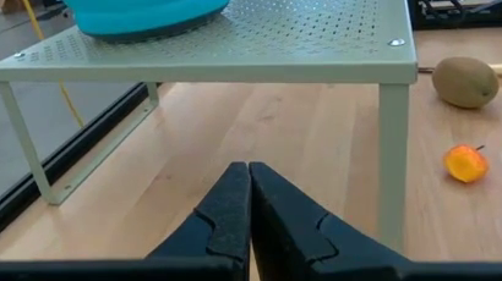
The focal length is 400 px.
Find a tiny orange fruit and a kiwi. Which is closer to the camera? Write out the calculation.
Tiny orange fruit: pixel (465, 163), depth ≈ 32.0 cm
Kiwi: pixel (465, 82), depth ≈ 41.3 cm
Compare the depths: 32.0 < 41.3
Closer: tiny orange fruit
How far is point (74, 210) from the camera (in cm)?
38.2
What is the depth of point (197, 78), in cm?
24.9
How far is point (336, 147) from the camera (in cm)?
40.3
